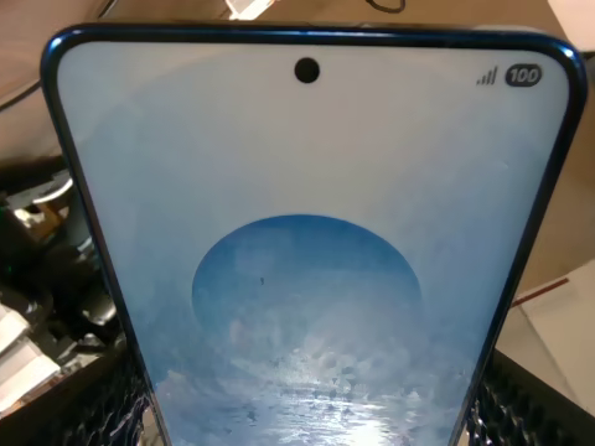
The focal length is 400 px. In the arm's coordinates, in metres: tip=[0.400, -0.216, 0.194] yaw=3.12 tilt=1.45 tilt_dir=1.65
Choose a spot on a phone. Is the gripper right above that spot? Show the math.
Phone: at (309, 249)
Spot straight below the gripper: (307, 365)
Error right in the image ≈ 0.022 m
Error up in the image ≈ 0.012 m
Image right, in the arm's axes = (cos(yaw), sin(yaw)) = (cos(3.12), sin(3.12)) = (-1.000, 0.022)
Image up, in the arm's axes = (-sin(yaw), cos(yaw)) = (-0.022, -1.000)
Move = error right × image right + error up × image up = 0.022 × (-1.000, 0.022) + 0.012 × (-0.022, -1.000) = (-0.022, -0.012) m
Goal = tip + move = (0.400, -0.216) + (-0.022, -0.012) = (0.378, -0.228) m
Distance to move = √((-0.022)² + (-0.012)²) = 0.025 m
Lined up (within 0.02 m)? 0.025 ≥ 0.02, so no
